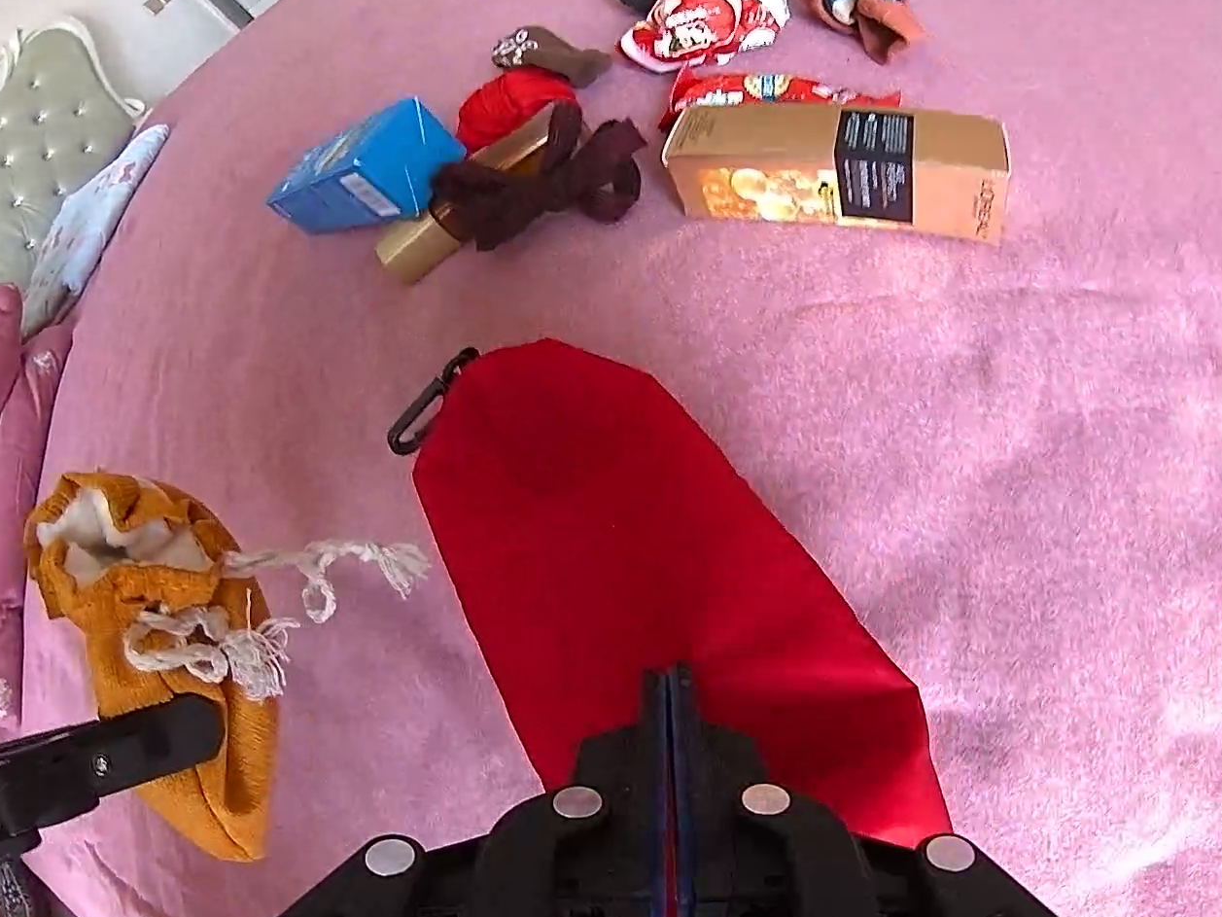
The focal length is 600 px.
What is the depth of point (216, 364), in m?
0.333
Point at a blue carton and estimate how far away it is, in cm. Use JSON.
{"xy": [368, 169], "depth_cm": 21.1}
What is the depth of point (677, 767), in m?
0.091
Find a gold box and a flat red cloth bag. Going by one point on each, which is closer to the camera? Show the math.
Gold box: at (842, 172), depth ≈ 17.3 cm
Flat red cloth bag: at (643, 562), depth ≈ 14.4 cm
Comparison: 14.4 < 17.3
Closer to the camera: flat red cloth bag
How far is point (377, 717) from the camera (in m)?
0.215
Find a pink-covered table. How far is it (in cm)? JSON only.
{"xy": [1098, 464], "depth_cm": 15.2}
